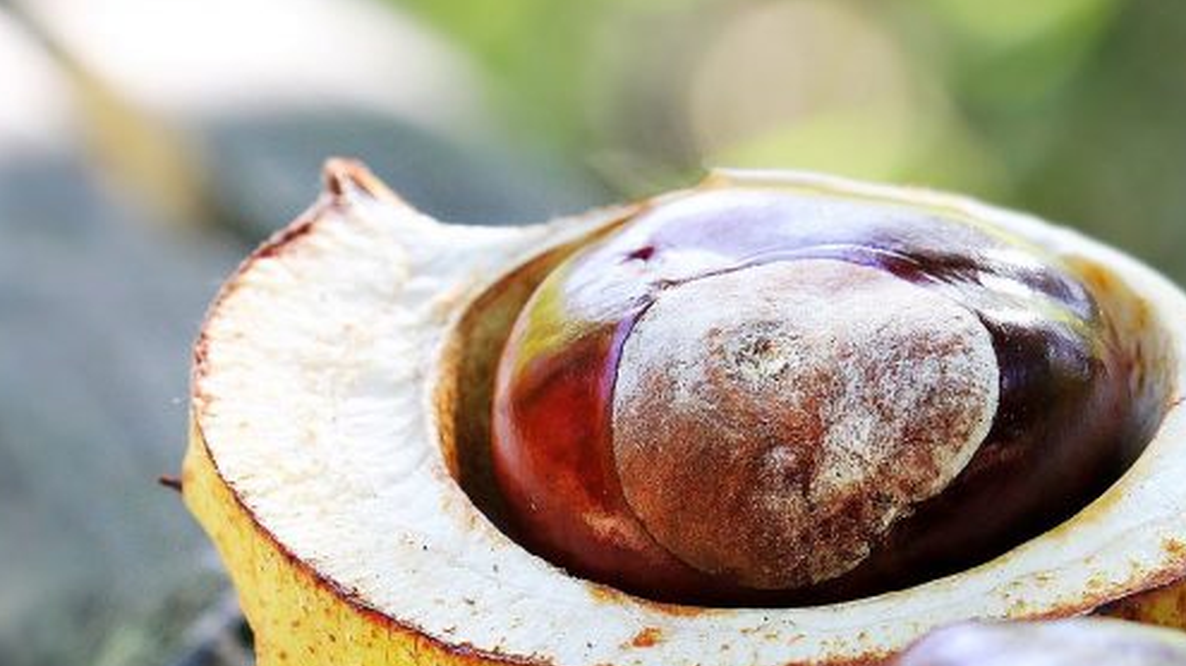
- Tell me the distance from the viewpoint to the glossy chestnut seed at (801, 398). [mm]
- 154 mm
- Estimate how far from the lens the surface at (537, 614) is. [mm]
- 153 mm
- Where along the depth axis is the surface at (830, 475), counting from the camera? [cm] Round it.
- 15 cm
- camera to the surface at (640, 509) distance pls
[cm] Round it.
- 16 cm
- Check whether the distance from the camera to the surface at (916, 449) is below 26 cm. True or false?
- True
